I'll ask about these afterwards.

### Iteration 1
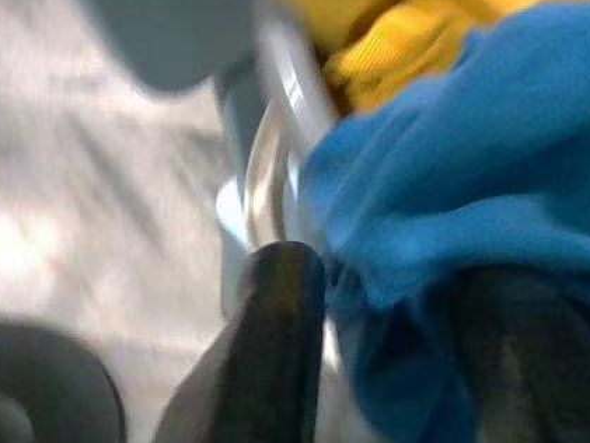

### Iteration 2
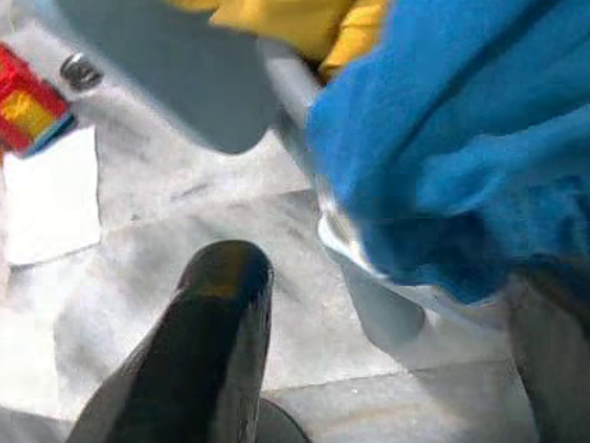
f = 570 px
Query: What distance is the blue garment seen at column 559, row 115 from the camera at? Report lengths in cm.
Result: Approximately 16.0 cm
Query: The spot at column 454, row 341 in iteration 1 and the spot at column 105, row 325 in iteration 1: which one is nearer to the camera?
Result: The spot at column 454, row 341 in iteration 1
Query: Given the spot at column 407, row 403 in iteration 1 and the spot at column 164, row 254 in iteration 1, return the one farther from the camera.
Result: The spot at column 164, row 254 in iteration 1
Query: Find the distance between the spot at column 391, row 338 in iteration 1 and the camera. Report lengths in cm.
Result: Approximately 9.6 cm
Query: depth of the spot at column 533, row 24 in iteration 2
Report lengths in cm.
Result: Approximately 15.5 cm
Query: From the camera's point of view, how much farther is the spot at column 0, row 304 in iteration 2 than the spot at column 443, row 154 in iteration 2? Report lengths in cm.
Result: Approximately 85.0 cm
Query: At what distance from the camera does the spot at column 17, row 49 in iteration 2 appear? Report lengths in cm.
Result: Approximately 128.5 cm
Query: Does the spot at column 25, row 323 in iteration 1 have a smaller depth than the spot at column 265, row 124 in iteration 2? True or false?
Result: False
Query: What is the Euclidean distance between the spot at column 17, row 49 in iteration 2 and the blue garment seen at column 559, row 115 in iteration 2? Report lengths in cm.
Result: Approximately 135.2 cm
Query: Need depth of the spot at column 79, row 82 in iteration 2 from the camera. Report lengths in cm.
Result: Approximately 116.4 cm
